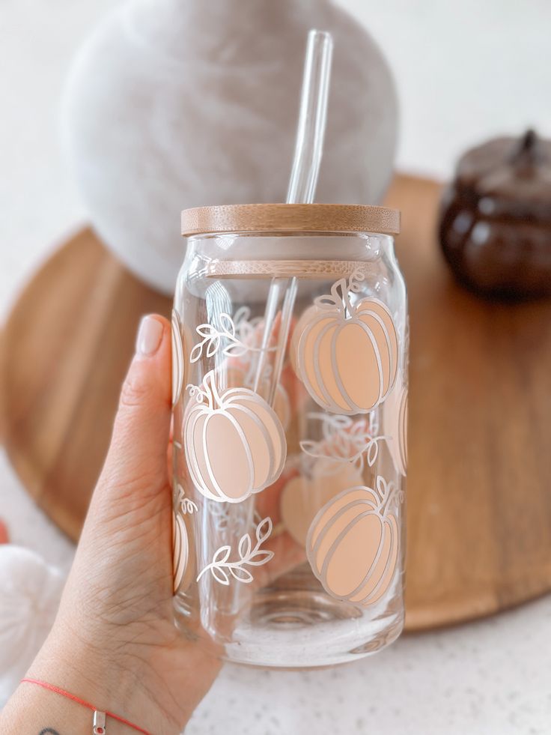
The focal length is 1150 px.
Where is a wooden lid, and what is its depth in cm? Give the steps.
Location: (290, 219)
Endpoints: (182, 219), (399, 219)
Size in pixels = 399 - 182 = 217 px
True size ~ 6.5 cm
Distance from the camera = focal length * true size / size in pixels = 1150 * 6.5 / 217 = 34.4 cm
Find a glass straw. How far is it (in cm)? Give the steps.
Location: (299, 189)
Endpoints: (269, 401), (326, 33)
Size in pixels = sqrt((326 - 269)**2 + (401 - 33)**2) = 372 px
True size ~ 12.8 cm
Distance from the camera = focal length * true size / size in pixels = 1150 * 12.8 / 372 = 39.6 cm
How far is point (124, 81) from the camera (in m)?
0.474
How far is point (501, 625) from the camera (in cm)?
46.2
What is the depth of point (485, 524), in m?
0.478
